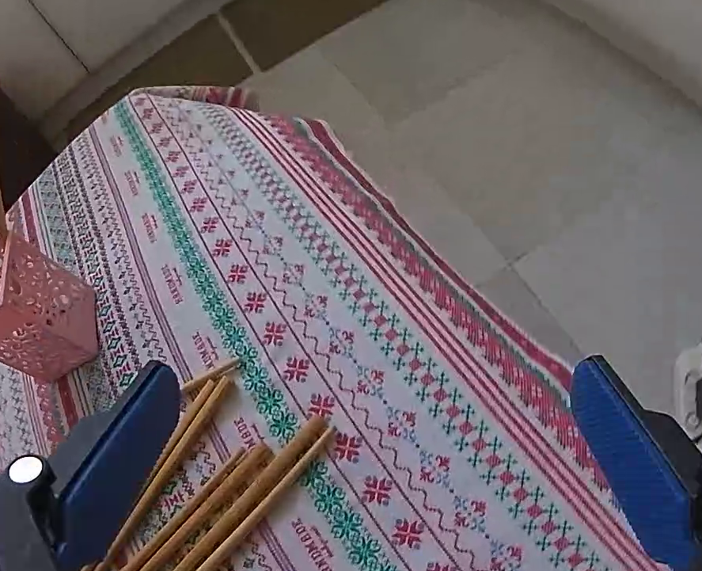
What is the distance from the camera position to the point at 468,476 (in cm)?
22.5

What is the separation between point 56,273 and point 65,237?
0.370 ft

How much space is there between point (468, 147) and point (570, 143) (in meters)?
0.139

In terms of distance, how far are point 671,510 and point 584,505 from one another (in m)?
0.161

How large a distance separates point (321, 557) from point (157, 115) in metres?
0.431

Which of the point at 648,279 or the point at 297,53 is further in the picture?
the point at 297,53

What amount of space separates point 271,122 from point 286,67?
0.536 metres

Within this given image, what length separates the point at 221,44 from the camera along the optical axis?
98.4 centimetres

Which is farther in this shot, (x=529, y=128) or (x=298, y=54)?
(x=298, y=54)

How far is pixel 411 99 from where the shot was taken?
0.706 m

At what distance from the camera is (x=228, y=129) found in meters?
0.408

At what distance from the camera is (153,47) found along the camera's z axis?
1.057 meters

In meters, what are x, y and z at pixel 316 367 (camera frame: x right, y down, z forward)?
(-0.020, 0.048, 0.281)

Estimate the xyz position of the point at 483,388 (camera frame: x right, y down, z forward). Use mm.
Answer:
(67, 54, 241)

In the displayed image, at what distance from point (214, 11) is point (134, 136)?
809 millimetres

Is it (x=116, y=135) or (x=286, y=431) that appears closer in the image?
(x=286, y=431)

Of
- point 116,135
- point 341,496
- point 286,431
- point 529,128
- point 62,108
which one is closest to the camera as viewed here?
point 341,496

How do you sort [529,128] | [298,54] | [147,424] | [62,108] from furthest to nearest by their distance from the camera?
[62,108]
[298,54]
[529,128]
[147,424]

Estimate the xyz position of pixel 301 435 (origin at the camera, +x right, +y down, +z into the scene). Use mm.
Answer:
(-28, 83, 262)

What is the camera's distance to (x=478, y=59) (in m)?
0.698

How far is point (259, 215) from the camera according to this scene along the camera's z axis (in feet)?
1.137

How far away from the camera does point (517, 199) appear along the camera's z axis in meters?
0.572

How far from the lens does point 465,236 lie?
57.8cm
